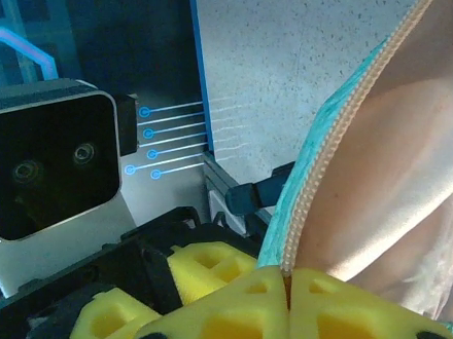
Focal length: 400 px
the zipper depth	8 centimeters
